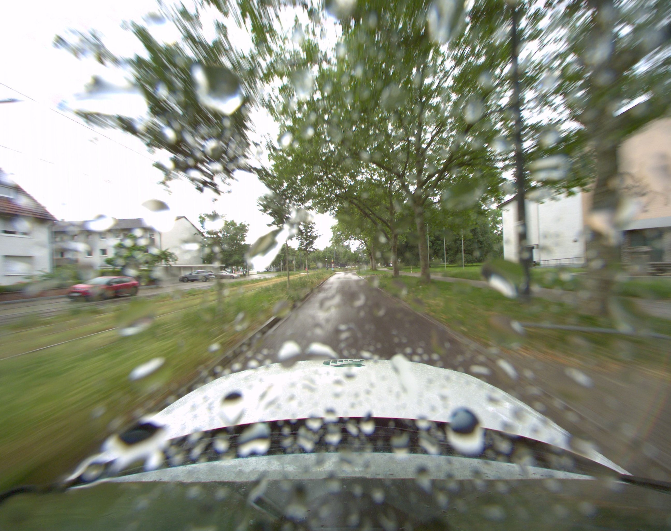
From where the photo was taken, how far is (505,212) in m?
39.1

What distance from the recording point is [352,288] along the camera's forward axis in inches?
670

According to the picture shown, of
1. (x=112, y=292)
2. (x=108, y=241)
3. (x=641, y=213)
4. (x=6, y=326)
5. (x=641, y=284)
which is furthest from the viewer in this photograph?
(x=108, y=241)

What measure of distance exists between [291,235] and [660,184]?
33.4 m

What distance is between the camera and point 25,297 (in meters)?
15.4

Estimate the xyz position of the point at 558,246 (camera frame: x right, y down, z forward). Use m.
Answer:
(24.42, -1.96, 28.12)

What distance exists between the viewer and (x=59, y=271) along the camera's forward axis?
2394 centimetres

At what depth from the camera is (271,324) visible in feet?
21.2

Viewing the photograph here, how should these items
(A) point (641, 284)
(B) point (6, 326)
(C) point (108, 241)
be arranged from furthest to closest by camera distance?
(C) point (108, 241)
(A) point (641, 284)
(B) point (6, 326)

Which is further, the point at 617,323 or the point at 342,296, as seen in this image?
the point at 342,296

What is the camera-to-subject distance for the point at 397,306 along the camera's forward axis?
366 inches

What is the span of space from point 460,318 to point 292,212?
1015 cm

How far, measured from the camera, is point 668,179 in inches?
884

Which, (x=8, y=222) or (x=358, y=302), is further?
(x=8, y=222)

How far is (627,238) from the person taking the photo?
24.8 metres

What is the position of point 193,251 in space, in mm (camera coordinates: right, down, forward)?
(-29172, -2452, 50044)

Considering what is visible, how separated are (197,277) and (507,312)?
37.5 meters

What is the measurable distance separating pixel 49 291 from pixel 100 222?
39.9m

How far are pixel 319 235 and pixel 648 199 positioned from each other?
30.8m

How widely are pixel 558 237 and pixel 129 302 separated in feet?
126

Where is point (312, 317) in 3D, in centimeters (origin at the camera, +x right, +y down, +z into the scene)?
(-85, 159, 759)

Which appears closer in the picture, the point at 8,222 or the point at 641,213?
the point at 8,222

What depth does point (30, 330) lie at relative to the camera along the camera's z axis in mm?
7606
